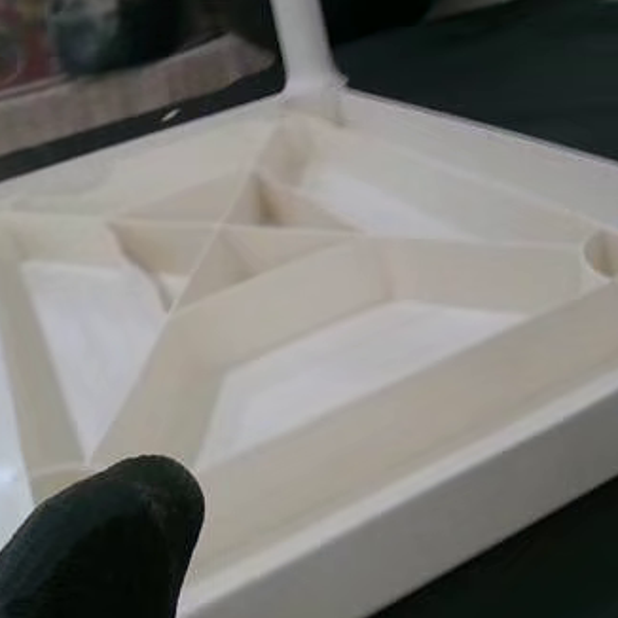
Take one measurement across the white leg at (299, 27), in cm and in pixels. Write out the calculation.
True size ≈ 3.7 cm
Edges: (277, 31), (322, 23)
Apparent size = sqrt((322 - 277)^2 + (31 - 23)^2) = 46 px
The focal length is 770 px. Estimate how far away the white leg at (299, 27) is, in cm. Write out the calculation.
Depth = focal length * true size / apparent size = 770 * 3.7 / 46 = 61.9 cm
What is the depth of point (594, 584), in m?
0.206
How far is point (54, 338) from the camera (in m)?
0.376
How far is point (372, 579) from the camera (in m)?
0.199
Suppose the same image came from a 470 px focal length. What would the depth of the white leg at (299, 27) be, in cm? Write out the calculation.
Depth = focal length * true size / apparent size = 470 * 3.7 / 46 = 37.8 cm
